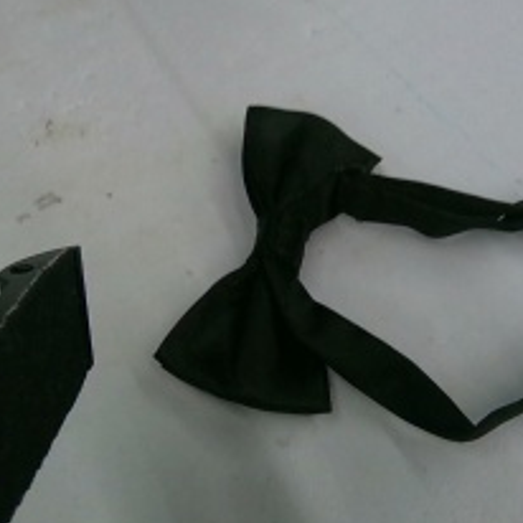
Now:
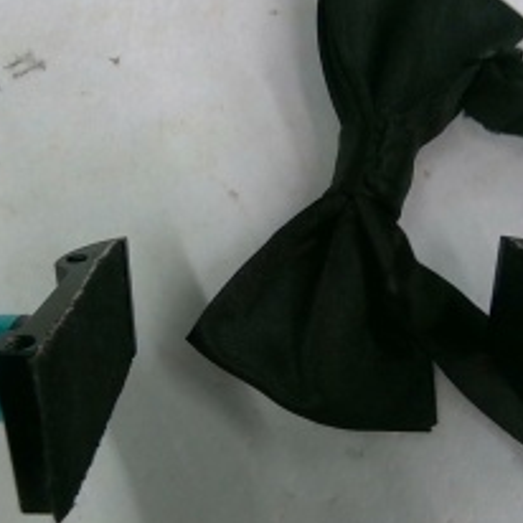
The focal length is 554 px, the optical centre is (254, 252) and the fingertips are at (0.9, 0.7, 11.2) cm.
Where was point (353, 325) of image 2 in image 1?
[267, 340]
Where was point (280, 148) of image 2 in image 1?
[222, 242]
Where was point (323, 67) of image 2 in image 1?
[246, 187]
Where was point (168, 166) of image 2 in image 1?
[144, 258]
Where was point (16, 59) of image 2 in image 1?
[41, 197]
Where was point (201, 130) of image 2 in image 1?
[167, 234]
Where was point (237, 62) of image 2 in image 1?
[190, 191]
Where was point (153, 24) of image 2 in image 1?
[135, 171]
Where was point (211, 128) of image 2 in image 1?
[174, 232]
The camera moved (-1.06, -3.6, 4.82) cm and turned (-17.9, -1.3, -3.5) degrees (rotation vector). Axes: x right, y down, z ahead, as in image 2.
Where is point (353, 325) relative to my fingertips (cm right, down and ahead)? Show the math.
In image 1: (267, 340)
Lens distortion: small
Corrected for the turn = (267, 340) rotated by (17.9, 1.3, 3.5) degrees = (280, 167)
Disparity in y = 167 - 325 = -158 px
Pixels from centre = 167 - 252 = -85 px
Depth = (focal length × move down - pixels from centre × move ahead) / disparity = (554 × (-3.6) - (-85) × 4.82) / (-158) = (-1994.4 - (-409.7)) / (-158) = -1584.7 / (-158) = 10.0 cm
Right of the camera = (x - centre x) × depth / focal length = (353 - 254) × 10.0 / 554 = 1.8 cm
Down from the camera = (y - centre y) × depth / focal length = (325 - 252) × 10.0 / 554 = 1.3 cm
Offset = (right, down, depth) - fingertips = (1.8, 1.3, 10.0) - (0.9, 0.7, 11.2) = (0.9, 0.6, -1.2) cm
If I closed now, would that point be between the fingertips? yes
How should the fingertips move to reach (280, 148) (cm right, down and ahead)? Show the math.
In image 1: (222, 242)
Lens distortion: small
Corrected for the turn = (222, 242) rotated by (17.9, 1.3, 3.5) degrees = (239, 60)
Disparity in y = 60 - 148 = -88 px
Pixels from centre = 60 - 252 = -192 px
Depth = (focal length × move down - pixels from centre × move ahead) / disparity = (554 × (-3.6) - (-192) × 4.82) / (-88) = (-1994.4 - (-925.44)) / (-88) = -1068.96 / (-88) = 12.1 cm
Right of the camera = (x - centre x) × depth / focal length = (280 - 254) × 12.1 / 554 = 0.6 cm
Down from the camera = (y - centre y) × depth / focal length = (148 - 252) × 12.1 / 554 = -2.3 cm
Offset = (right, down, depth) - fingertips = (0.6, -2.3, 12.1) - (0.9, 0.7, 11.2) = (-0.3, -3.0, 0.9) cm
If I closed now, would that point be between the fingertips? no
